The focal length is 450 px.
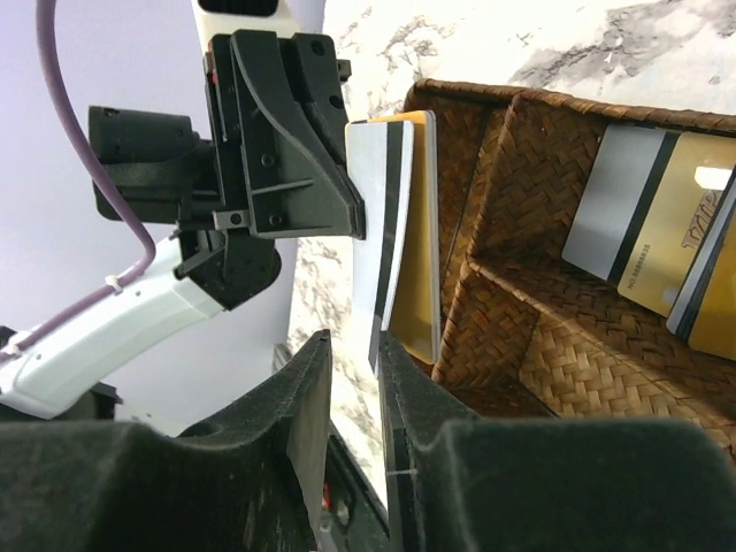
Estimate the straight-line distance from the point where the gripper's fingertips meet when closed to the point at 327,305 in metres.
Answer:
0.517

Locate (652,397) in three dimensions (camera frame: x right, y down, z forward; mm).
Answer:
(154, 65, 244)

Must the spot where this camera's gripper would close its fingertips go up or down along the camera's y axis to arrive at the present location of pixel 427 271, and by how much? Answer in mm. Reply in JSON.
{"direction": "up", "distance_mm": 22}

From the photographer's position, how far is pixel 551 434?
0.032m

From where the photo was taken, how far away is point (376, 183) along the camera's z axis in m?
0.166

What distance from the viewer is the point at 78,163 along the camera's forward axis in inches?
25.58

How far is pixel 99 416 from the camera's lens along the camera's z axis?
1.425ft

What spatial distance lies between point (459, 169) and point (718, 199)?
7.61 inches

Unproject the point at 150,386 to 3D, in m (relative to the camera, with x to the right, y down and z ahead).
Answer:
(-0.404, 0.196, 0.817)

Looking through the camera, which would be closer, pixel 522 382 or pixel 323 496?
pixel 522 382

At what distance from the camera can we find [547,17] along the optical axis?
30.7 centimetres

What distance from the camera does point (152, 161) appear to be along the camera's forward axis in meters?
0.272

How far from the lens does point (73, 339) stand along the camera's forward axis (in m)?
0.347

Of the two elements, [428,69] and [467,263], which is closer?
[467,263]

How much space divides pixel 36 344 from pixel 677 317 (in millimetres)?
440

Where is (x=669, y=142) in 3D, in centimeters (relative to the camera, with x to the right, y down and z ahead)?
(15.3, -7.1, 22.9)

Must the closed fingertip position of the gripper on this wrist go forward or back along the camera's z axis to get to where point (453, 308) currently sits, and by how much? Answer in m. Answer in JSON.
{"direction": "forward", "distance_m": 0.126}

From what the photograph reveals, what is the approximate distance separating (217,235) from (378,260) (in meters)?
0.202

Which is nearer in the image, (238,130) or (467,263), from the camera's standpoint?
(238,130)

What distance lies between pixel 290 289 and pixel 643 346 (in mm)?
722

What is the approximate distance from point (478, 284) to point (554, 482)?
251 millimetres

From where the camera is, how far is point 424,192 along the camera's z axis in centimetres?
14.5

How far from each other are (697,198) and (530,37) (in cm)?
18.0

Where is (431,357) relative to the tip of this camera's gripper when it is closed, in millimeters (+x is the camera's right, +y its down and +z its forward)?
(27, 8, 11)

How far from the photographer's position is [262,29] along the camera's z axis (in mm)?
234

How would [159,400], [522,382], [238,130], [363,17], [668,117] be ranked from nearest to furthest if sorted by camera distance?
1. [668,117]
2. [238,130]
3. [522,382]
4. [363,17]
5. [159,400]

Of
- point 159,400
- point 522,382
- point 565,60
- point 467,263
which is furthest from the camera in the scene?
point 159,400
